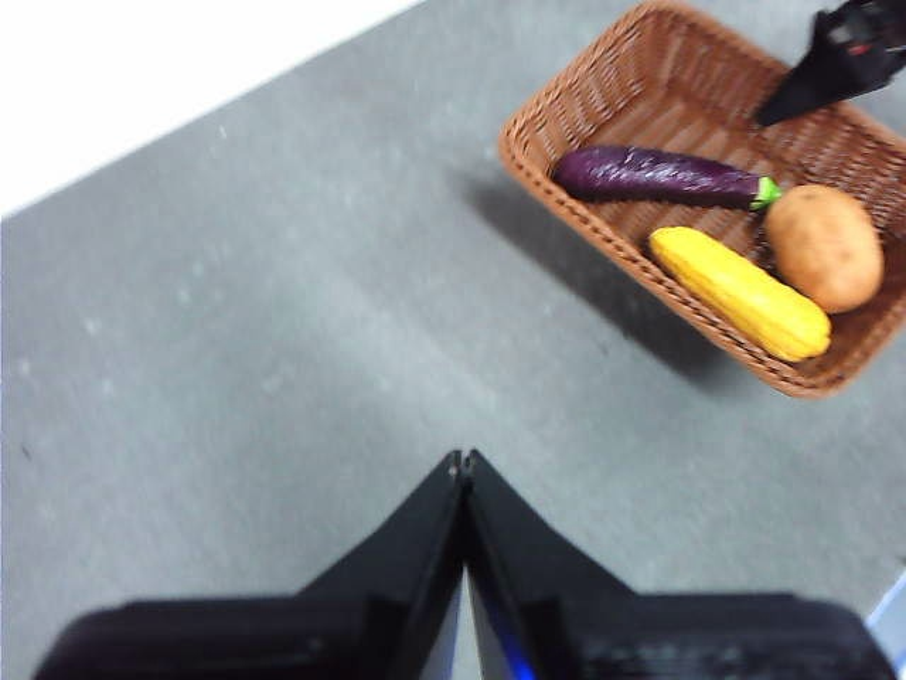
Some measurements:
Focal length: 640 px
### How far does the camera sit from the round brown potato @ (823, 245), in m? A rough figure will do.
The round brown potato @ (823, 245) sits about 0.45 meters away.

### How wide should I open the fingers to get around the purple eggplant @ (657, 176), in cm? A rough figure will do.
Something like 4 centimeters.

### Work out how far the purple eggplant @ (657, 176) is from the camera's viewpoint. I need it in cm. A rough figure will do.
Maybe 52 centimeters.

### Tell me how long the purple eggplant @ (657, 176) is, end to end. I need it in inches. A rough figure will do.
Around 6 inches long.

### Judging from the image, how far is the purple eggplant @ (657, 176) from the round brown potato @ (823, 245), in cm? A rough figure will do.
About 13 centimeters.

